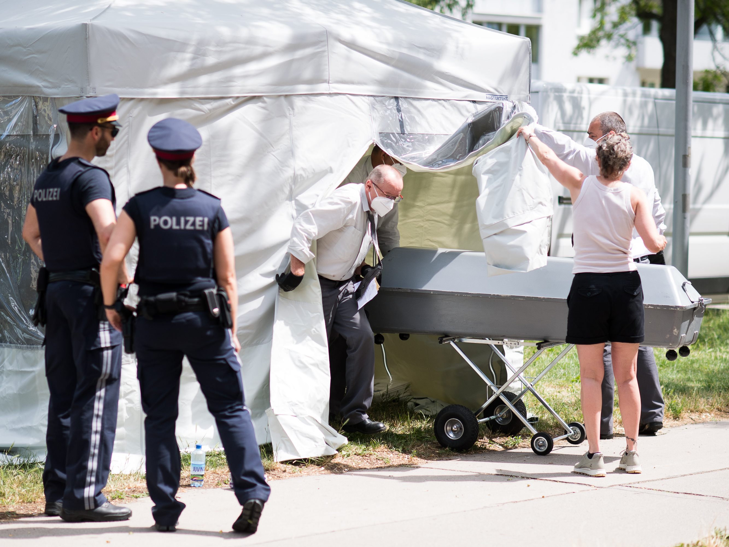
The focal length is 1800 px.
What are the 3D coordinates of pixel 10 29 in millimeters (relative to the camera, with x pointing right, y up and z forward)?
(-2027, 1396, 10273)

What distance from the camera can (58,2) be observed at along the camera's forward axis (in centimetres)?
1116

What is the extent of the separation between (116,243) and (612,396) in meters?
5.09

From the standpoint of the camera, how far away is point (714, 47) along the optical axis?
3641 centimetres

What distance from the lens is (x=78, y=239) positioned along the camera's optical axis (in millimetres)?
8023

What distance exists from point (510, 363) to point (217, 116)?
292cm

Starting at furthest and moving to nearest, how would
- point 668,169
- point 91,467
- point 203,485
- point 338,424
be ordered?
1. point 668,169
2. point 338,424
3. point 203,485
4. point 91,467

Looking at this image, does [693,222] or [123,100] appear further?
[693,222]

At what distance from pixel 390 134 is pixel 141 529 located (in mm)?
4257

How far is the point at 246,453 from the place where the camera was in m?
7.75

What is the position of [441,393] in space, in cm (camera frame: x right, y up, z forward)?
(57, -90, 1348)

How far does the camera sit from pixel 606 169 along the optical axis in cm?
964

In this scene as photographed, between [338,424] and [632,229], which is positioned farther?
[338,424]

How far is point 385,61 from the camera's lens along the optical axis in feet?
38.3

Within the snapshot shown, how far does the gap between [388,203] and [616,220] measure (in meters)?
1.83

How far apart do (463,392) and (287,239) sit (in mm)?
2665

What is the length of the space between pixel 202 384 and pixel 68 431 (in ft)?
3.06

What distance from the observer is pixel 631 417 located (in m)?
10.0

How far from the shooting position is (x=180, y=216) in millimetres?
7480

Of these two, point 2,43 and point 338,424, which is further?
point 338,424

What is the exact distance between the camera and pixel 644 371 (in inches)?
473

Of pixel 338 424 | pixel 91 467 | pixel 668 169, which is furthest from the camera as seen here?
pixel 668 169

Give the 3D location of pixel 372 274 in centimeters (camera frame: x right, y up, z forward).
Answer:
(5, -1, 1123)
